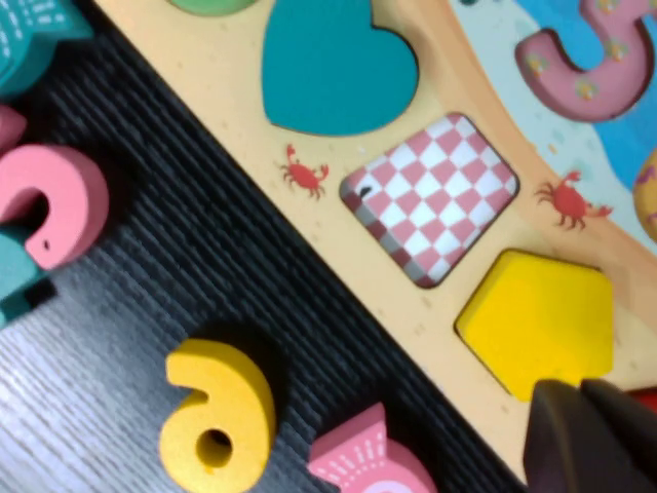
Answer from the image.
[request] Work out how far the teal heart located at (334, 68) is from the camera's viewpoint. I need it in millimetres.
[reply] 136 millimetres.
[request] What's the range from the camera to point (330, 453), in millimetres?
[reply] 156 millimetres.
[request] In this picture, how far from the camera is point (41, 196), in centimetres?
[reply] 15.7 centimetres.
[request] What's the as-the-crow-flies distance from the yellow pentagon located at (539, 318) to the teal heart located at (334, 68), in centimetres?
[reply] 7.4 centimetres.
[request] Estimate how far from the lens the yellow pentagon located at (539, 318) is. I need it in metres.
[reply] 0.144 metres.
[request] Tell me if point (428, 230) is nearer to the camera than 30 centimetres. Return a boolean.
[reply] True
